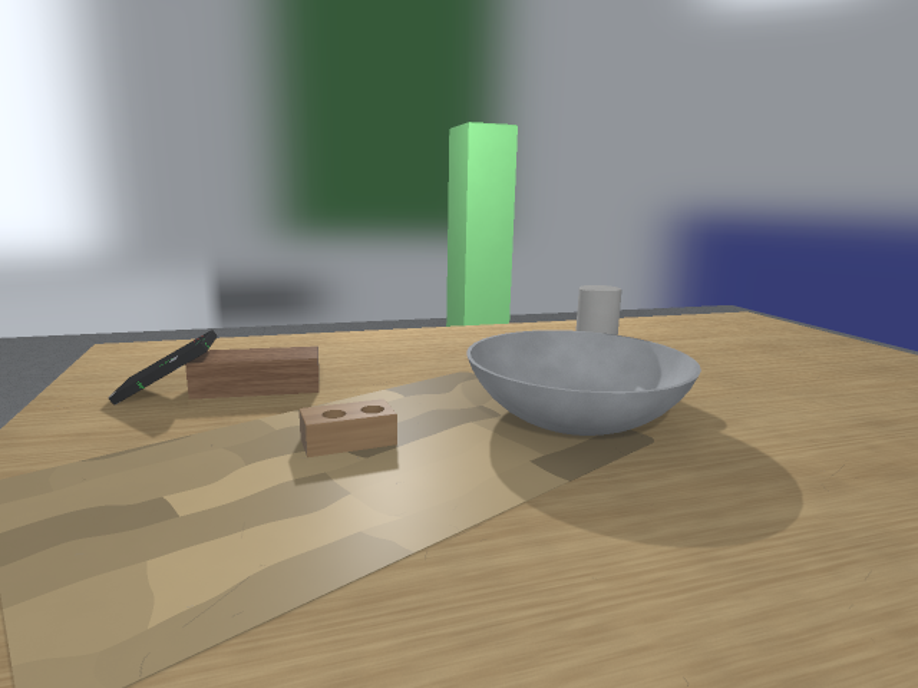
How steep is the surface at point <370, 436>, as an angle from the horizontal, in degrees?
90

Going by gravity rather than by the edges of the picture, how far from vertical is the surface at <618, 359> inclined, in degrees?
34

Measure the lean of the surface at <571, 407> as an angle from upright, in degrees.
30

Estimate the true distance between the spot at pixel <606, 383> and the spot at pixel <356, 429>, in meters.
0.23

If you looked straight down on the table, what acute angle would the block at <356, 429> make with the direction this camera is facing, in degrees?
67

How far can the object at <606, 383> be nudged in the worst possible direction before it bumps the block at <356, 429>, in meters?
0.07

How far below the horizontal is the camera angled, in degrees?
14

